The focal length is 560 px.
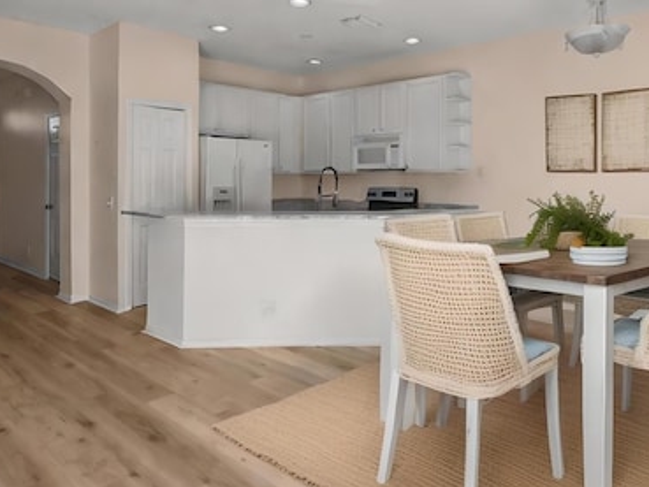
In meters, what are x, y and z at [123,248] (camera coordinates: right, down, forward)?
(-1.75, 0.03, 4.99)

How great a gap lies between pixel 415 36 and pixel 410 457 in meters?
3.71

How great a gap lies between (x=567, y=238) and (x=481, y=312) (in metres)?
1.06

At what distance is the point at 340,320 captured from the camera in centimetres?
403

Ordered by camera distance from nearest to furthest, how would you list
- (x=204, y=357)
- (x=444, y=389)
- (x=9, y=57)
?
1. (x=444, y=389)
2. (x=204, y=357)
3. (x=9, y=57)

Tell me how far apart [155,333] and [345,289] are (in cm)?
147

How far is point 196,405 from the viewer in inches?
119

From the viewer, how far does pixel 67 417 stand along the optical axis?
2860 millimetres

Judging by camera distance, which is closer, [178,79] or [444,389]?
[444,389]

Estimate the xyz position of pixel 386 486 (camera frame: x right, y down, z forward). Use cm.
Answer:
(24, 92, 221)

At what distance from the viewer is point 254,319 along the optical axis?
4.01m

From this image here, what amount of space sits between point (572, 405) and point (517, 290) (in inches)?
25.1

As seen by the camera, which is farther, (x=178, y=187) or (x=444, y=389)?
(x=178, y=187)

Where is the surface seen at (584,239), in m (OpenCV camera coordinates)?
(1.14, -0.02, 2.41)

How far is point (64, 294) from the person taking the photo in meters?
5.44

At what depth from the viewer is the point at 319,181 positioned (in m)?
6.83

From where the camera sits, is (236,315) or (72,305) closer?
(236,315)

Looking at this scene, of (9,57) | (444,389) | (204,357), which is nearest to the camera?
(444,389)

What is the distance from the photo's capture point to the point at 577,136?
14.6 ft

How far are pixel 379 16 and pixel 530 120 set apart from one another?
1620mm

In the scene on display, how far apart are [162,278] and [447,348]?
278cm

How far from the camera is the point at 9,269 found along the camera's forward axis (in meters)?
7.28

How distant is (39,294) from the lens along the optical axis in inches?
227
